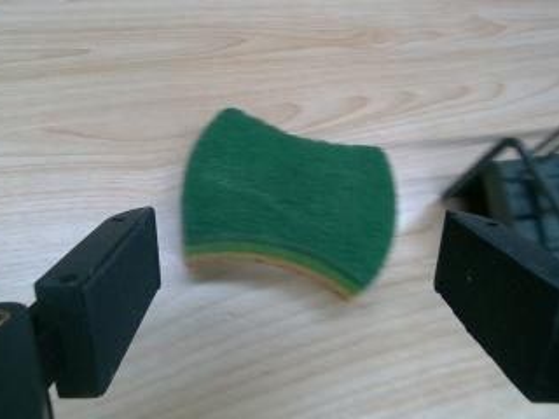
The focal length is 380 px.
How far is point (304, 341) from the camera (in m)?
0.170
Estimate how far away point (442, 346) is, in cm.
18.0
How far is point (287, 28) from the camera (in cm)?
26.9
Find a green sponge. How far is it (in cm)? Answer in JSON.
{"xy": [289, 196], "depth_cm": 17.1}
